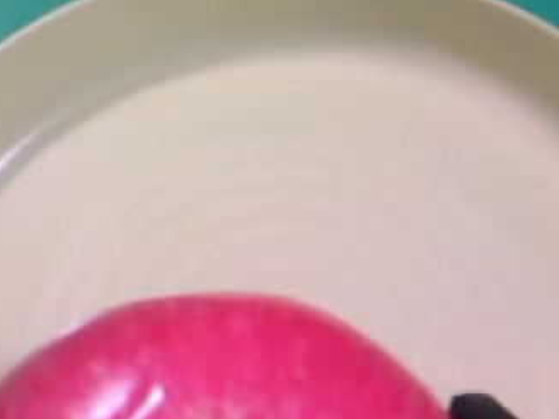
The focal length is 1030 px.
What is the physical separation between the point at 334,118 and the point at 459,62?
0.081ft

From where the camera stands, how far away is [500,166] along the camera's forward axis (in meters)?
0.19

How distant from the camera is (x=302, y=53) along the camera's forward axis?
0.19m

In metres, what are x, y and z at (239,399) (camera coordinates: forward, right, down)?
(0.096, -0.004, 0.018)

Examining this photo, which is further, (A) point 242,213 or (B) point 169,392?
(A) point 242,213

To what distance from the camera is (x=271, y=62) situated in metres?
0.19

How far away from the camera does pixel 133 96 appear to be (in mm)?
189

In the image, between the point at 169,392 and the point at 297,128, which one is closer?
the point at 169,392

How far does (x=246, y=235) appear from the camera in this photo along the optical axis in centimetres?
18.1

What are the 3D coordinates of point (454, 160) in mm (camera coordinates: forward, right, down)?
(190, 31, -9)

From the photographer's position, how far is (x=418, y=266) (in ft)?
0.60

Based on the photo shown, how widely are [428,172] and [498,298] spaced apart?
25mm

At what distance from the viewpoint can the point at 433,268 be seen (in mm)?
182

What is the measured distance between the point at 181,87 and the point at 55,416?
104mm

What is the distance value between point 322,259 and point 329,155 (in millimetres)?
20

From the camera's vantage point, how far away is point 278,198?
18.4 cm

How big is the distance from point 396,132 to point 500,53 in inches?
0.90

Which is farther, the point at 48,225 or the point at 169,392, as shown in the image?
the point at 48,225

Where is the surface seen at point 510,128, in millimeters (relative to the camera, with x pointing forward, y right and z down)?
(193, 41, -14)

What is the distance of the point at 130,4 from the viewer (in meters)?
0.19

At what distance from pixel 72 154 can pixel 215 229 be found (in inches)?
1.15
